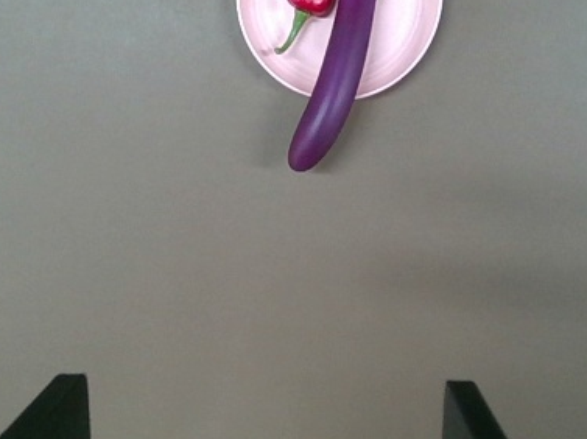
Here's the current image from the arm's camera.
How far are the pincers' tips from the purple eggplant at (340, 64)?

43.3 cm, roughly.

